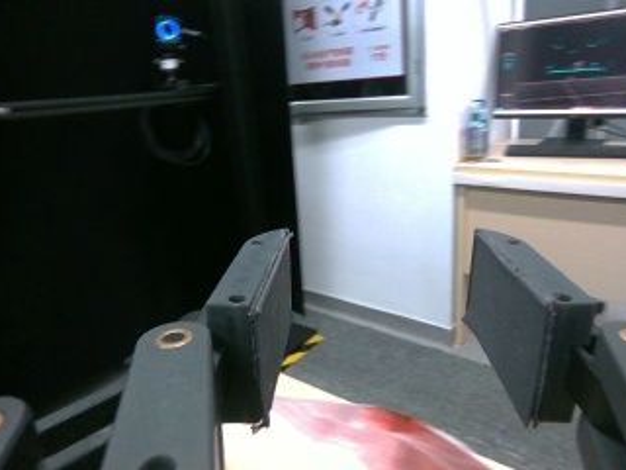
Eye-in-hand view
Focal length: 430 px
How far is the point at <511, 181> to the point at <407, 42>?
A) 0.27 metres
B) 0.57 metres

B) 0.57 metres

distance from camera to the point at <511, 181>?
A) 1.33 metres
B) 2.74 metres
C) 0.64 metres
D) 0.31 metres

A) 1.33 metres

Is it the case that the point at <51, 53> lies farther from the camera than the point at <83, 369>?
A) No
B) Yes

A) No

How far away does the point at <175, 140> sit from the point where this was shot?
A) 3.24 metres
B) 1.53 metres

B) 1.53 metres

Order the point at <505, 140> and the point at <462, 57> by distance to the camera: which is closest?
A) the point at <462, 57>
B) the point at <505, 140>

A) the point at <462, 57>

